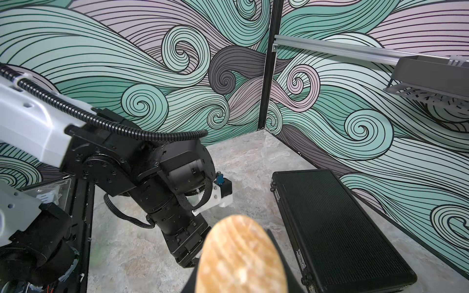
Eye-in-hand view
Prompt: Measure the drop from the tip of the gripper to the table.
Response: Approx. 32.1 cm

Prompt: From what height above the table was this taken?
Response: Approx. 41.4 cm

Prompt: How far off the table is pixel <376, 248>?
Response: Approx. 6.2 cm

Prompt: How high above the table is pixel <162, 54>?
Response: Approx. 33.4 cm

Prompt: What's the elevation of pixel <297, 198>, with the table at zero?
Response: Approx. 6.3 cm

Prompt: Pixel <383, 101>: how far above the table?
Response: Approx. 29.3 cm

